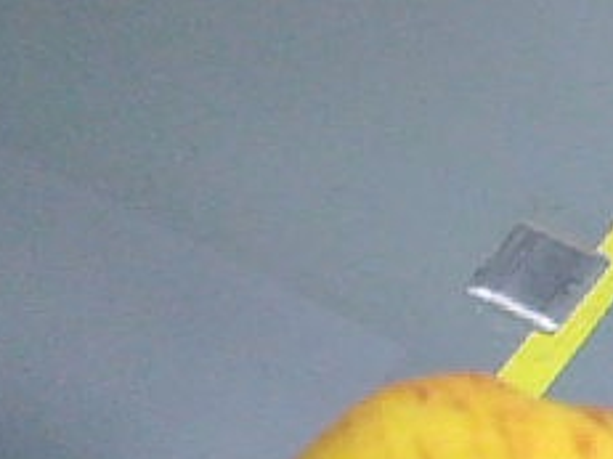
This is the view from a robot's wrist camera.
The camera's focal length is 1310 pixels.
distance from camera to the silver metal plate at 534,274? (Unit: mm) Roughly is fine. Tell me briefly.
Maybe 1414 millimetres.
